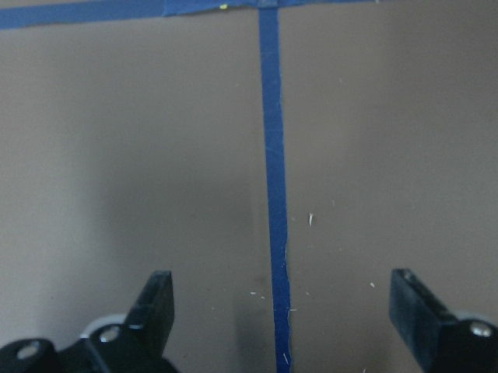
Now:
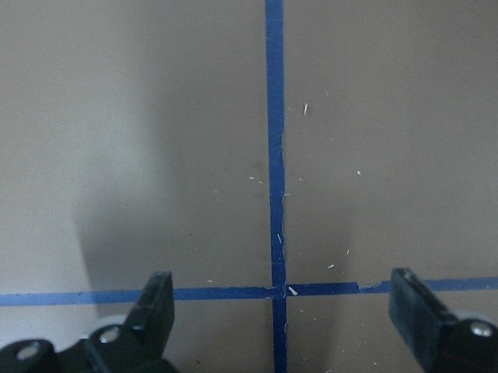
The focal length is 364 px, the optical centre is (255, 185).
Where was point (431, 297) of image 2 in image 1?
on the gripper
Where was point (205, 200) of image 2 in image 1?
[201, 319]
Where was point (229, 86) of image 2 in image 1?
[225, 197]
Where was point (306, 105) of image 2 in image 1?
[311, 214]
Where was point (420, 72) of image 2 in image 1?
[433, 178]
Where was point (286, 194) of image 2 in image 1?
[292, 310]
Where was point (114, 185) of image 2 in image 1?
[99, 304]
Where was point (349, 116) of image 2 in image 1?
[358, 224]
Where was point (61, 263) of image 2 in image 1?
out of view
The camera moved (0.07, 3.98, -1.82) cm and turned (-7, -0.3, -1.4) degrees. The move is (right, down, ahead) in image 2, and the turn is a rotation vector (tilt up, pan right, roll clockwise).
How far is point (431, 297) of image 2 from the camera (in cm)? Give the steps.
Same point in image 1: it moves with the camera, so can't triangulate
Depth ~ 11.7 cm
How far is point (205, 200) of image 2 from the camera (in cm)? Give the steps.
Same point in image 1: (201, 319)
Lens distortion: small
Without the rotation = (201, 319) rotated by (7, 0.3, 1.4) degrees = (202, 269)
Shift in y = 269 - 200 = 69 px
Pixels from centre = 269 - 185 = 84 px
Depth = (focal length * move down - pixels from centre * move ahead) / shift = (364 * 3.98 - 84 * (-1.82)) / 69 = (1448.72 - (-152.88)) / 69 = 1601.6 / 69 = 23.2 cm
